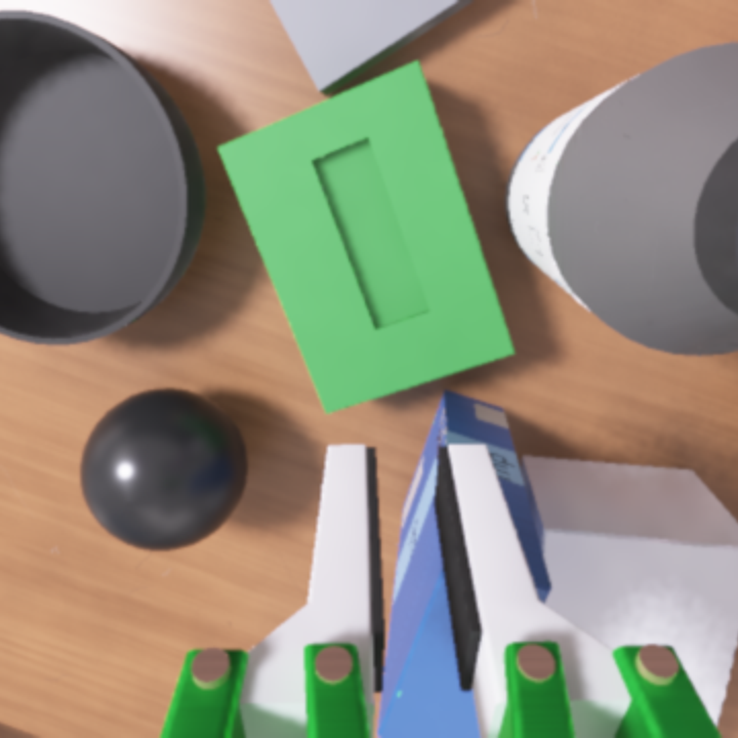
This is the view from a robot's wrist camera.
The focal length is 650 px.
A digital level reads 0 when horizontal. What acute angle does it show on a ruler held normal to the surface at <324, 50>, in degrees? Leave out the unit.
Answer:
90
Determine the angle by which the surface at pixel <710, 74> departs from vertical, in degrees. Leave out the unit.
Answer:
25
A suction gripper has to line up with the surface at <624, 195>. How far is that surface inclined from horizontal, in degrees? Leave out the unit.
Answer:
65
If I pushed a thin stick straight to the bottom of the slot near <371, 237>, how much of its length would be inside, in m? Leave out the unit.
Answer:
0.004
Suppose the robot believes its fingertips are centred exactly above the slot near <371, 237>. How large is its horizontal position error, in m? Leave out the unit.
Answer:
0.040
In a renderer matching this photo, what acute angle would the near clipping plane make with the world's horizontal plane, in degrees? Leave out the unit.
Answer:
17
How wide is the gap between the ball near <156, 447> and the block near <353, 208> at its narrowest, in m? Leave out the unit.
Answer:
0.034
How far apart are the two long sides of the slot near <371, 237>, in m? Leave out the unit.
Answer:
0.018
